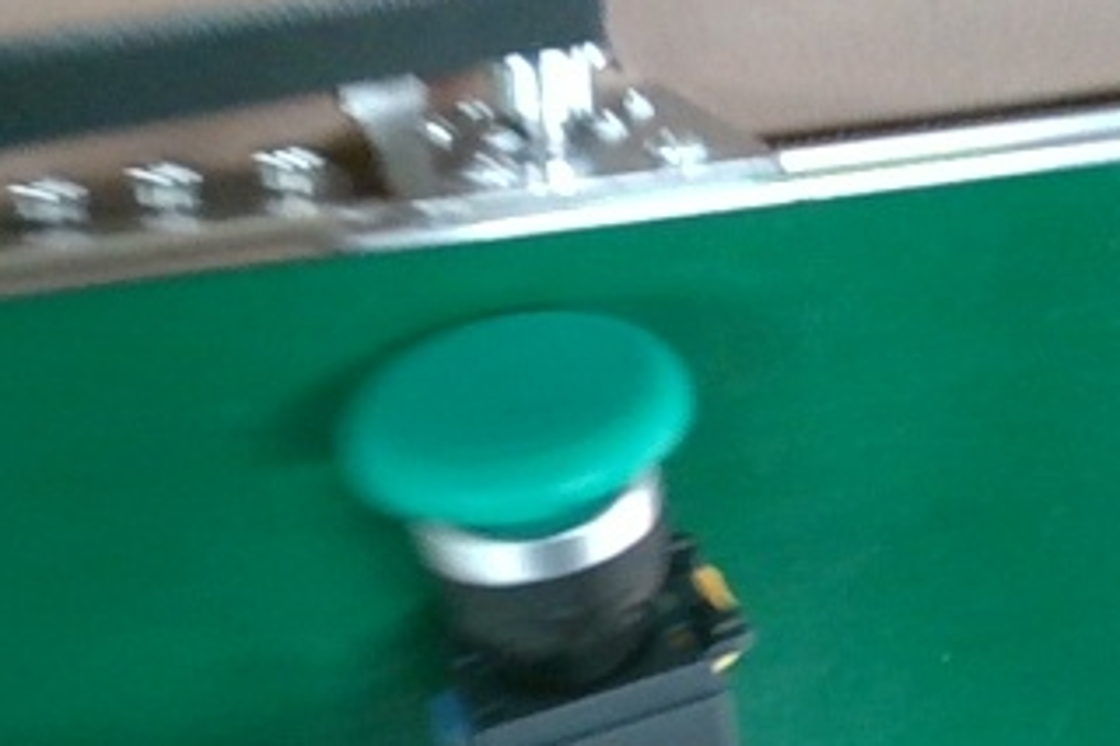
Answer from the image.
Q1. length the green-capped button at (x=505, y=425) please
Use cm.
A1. Around 4.2 cm.

